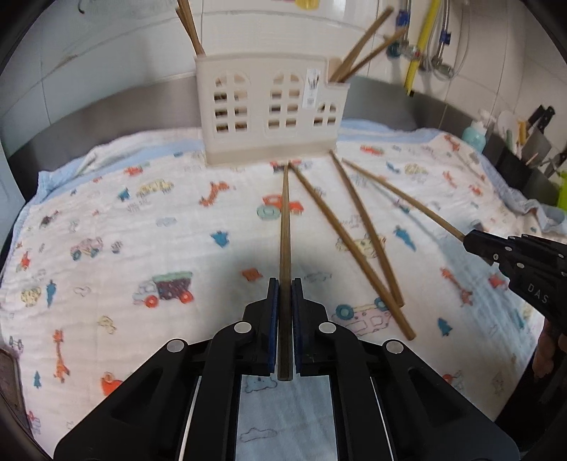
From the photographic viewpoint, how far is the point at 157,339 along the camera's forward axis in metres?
0.118

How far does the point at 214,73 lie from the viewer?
175 millimetres

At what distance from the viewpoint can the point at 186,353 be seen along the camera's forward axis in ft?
0.203

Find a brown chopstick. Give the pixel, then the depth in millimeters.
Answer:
(285, 220), 190 millimeters

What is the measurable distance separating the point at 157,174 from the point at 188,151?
6.5 centimetres

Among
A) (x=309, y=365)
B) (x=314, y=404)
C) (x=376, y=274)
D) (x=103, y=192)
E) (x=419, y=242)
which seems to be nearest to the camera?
(x=309, y=365)

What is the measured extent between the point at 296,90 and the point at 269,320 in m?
0.238

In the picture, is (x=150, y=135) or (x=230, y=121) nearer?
(x=230, y=121)

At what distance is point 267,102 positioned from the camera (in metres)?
0.217

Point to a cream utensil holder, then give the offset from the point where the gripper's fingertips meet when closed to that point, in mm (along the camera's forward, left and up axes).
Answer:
(271, 106), offset (93, 16, 176)

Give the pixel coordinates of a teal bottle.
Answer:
(475, 137)

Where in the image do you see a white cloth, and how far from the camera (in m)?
(142, 231), 0.181 m

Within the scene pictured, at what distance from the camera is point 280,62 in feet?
0.602

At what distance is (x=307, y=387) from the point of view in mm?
109

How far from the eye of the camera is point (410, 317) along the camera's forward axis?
142 mm

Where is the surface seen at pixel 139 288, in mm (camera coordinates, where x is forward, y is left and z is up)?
(141, 117, -48)

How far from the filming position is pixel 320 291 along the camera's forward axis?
15.7 centimetres

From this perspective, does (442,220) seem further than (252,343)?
Yes

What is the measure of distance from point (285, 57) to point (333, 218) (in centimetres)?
18.0

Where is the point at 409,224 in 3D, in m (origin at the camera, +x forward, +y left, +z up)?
(0.214, -0.136, 0.006)

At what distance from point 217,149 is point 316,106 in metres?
0.134
